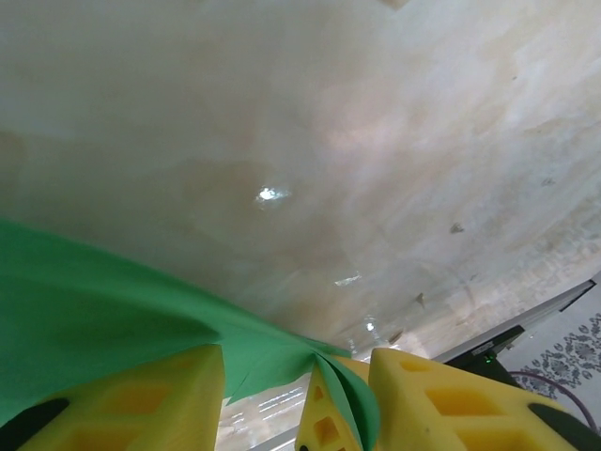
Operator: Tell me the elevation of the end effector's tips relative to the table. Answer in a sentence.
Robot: The drop is 2.6 centimetres.
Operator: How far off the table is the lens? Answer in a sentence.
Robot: The camera is at 5.6 centimetres.
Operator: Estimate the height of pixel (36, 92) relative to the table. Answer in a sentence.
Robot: It's 0.0 centimetres up.
